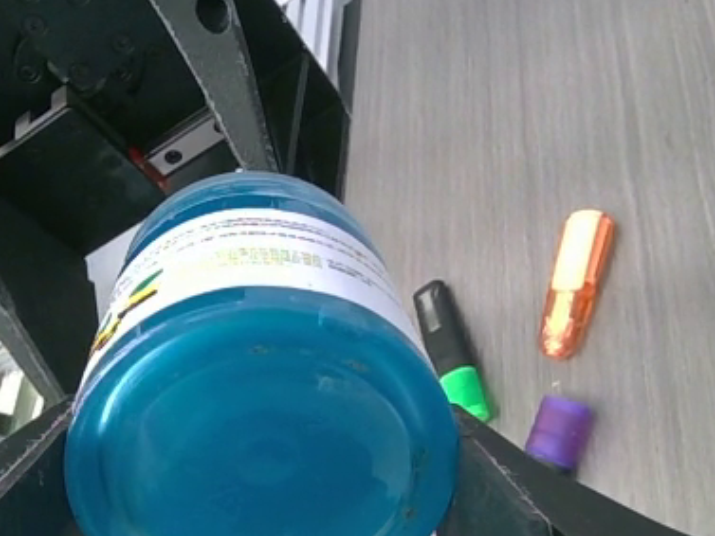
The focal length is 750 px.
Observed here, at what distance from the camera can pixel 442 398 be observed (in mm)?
119

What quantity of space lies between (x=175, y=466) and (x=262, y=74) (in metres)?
0.13

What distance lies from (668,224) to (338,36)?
16.52 inches

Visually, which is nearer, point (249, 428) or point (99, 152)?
point (249, 428)

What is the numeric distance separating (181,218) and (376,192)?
44.2 cm

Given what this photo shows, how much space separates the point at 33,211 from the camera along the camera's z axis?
23.0 cm

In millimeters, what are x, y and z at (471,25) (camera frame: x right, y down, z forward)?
(85, -184, 591)

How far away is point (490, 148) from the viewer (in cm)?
52.0

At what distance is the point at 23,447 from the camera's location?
0.10m

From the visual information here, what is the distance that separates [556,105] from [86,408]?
441mm

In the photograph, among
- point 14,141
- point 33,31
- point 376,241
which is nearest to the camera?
point 33,31

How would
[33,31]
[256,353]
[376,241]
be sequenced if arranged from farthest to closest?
[376,241]
[33,31]
[256,353]

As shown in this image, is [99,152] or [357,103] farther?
[357,103]

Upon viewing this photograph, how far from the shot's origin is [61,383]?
0.20 metres

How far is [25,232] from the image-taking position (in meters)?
0.22

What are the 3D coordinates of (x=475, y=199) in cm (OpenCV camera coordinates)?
(7.7, -4.4, 51.0)

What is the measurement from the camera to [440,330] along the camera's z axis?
46.4 cm

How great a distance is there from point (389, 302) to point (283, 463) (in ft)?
0.12

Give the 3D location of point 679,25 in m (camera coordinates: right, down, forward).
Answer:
(0.184, -0.139, 0.457)

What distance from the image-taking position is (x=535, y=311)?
0.44 meters

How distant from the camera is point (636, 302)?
40.1cm

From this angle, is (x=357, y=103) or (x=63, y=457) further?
(x=357, y=103)

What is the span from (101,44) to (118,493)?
5.37 inches
